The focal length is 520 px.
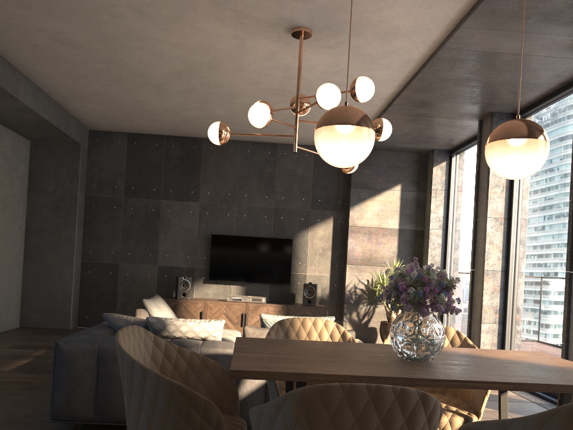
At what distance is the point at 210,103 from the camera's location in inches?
257

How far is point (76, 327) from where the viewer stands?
7.86 m

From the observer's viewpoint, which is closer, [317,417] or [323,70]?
[317,417]

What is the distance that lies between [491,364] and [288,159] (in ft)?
21.5

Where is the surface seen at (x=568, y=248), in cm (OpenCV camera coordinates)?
(237, 28, 440)

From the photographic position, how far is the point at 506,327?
19.1 feet

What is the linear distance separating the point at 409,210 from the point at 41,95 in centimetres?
536

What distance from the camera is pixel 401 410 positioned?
48.9 inches

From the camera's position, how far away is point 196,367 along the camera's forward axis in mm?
2249

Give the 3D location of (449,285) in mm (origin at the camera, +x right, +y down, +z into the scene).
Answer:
(623, 271, 1983)

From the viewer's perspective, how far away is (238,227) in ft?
26.9

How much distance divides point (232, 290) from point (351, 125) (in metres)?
6.40

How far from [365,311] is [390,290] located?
6148 mm

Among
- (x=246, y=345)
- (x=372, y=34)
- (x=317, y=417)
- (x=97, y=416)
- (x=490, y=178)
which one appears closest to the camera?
(x=317, y=417)

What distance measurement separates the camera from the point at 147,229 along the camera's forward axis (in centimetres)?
811

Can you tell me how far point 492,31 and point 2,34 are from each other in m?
4.21

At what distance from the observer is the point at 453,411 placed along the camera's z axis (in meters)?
2.42

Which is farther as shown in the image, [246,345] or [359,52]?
[359,52]

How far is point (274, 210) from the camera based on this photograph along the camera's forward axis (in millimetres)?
8270

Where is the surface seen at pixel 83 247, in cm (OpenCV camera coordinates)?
(-313, 50, 801)

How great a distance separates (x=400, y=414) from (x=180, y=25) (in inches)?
158

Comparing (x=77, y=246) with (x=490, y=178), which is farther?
(x=77, y=246)

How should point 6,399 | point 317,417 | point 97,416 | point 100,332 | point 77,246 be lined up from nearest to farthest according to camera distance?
1. point 317,417
2. point 97,416
3. point 100,332
4. point 6,399
5. point 77,246
